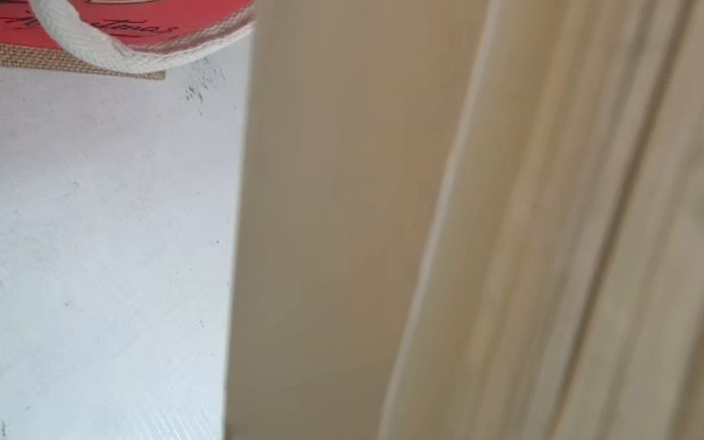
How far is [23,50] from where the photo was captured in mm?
344

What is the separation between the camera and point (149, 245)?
390 millimetres

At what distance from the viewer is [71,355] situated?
33.0 cm

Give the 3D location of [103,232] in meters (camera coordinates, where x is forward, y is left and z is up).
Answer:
(0.365, 0.151, -0.006)

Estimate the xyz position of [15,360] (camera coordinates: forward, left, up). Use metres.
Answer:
(0.307, 0.168, -0.066)

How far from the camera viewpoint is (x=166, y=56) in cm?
27.0

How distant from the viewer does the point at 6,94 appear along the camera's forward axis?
0.338 meters

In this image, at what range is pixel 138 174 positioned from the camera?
398mm

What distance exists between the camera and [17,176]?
0.331 meters

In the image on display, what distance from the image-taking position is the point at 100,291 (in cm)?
35.3

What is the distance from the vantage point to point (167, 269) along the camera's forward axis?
1.302ft
